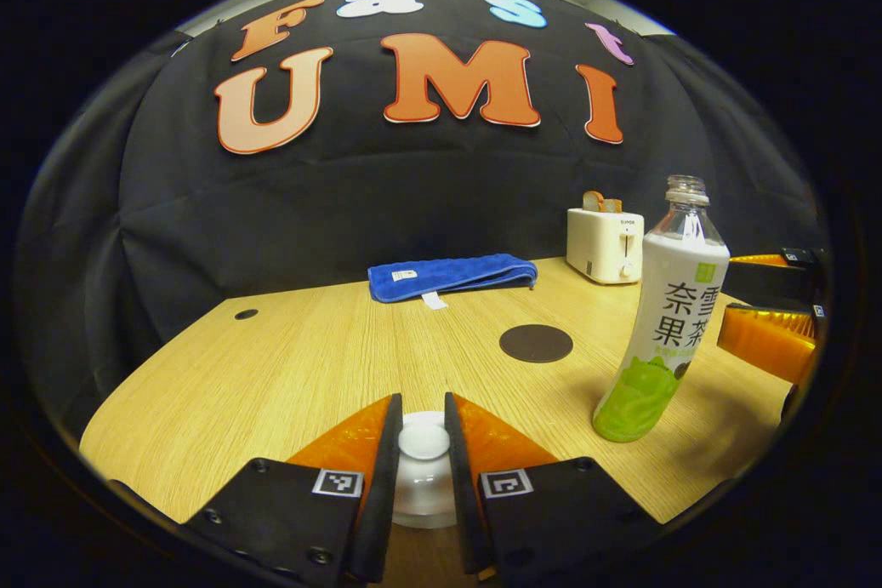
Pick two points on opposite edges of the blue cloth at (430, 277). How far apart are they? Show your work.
Actual size ≈ 35.5 cm
Edges: (370, 285), (535, 266)
Apparent size = sqrt((535 - 370)^2 + (285 - 266)^2) = 166 px
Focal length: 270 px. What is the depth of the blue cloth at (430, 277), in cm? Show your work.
Distance = focal length * actual size / apparent size = 270 * 35.5 / 166 = 57.7 cm
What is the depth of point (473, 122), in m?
0.494
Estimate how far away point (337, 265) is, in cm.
63.2
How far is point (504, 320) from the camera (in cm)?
40.6
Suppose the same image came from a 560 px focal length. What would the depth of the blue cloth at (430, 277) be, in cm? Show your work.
Distance = focal length * actual size / apparent size = 560 * 35.5 / 166 = 119.8 cm
